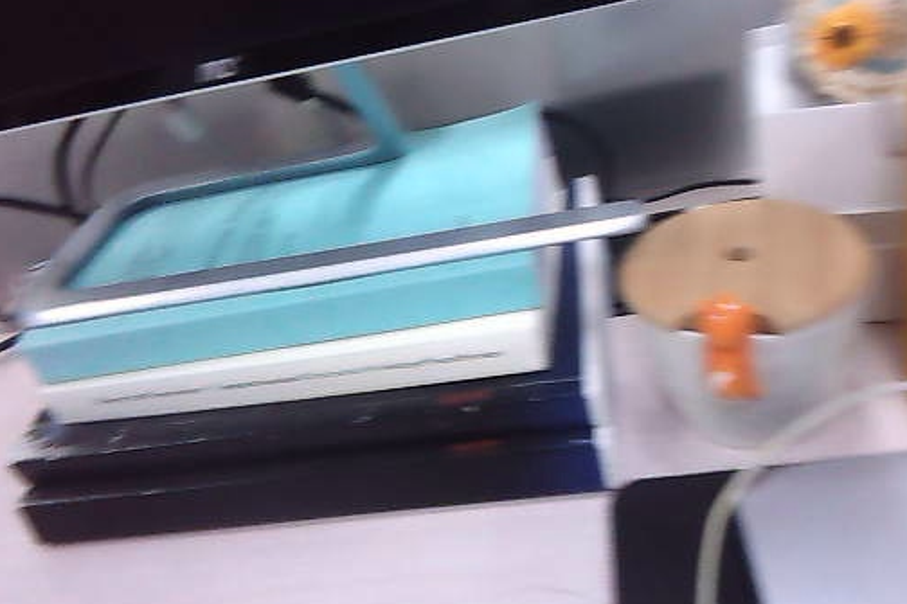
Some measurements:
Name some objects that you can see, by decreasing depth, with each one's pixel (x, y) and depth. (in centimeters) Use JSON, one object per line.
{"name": "black cable", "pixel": [89, 196], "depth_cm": 57.7}
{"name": "black cable", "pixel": [605, 162], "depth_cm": 57.7}
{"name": "black cable", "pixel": [63, 146], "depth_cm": 55.8}
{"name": "black cable", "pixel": [297, 87], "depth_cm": 48.1}
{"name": "teal book", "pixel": [493, 168], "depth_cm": 44.1}
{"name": "black book", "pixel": [377, 479], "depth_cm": 37.7}
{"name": "white cup with lid", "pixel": [749, 311], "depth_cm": 30.5}
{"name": "orange figurine", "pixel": [727, 324], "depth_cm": 30.5}

